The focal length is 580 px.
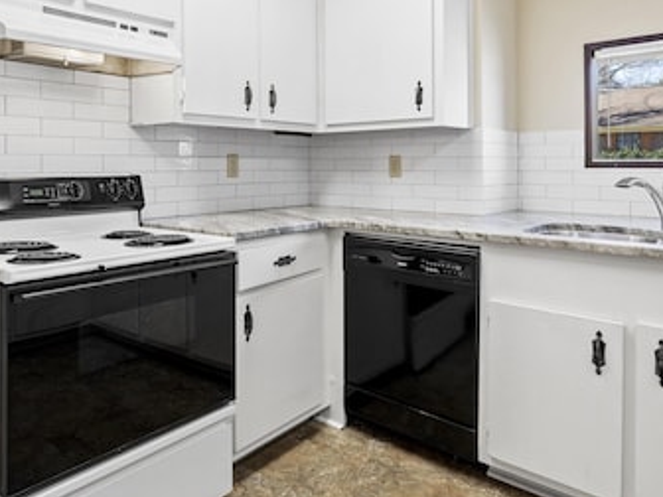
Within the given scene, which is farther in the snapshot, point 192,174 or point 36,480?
point 192,174

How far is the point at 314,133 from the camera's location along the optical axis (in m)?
3.01

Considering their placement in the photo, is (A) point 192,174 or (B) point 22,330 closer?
(B) point 22,330

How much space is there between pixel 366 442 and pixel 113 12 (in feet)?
6.65

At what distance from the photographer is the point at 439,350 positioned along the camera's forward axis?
239cm

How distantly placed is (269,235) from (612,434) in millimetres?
1362

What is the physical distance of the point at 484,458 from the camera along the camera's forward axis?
235 centimetres

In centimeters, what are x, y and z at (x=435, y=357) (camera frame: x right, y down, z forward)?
(40, 42, 241)

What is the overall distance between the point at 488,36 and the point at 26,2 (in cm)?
204

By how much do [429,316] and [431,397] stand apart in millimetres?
328

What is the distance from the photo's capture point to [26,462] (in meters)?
1.54

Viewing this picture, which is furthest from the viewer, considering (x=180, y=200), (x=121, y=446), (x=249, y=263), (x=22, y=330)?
(x=180, y=200)

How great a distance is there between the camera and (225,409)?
7.00 feet

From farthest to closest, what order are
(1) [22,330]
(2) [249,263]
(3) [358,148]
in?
(3) [358,148] > (2) [249,263] > (1) [22,330]

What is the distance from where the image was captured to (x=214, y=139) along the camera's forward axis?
9.27ft

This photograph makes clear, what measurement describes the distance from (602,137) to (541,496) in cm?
163

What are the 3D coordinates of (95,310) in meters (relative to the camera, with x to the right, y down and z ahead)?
(-0.66, 0.17, 1.63)

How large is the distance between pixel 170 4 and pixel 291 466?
1892 mm

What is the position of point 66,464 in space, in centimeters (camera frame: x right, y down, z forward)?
(-73, 58, 163)

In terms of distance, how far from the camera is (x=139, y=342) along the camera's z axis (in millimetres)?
1779

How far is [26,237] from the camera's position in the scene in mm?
2023

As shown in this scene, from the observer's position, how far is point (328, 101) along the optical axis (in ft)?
9.63
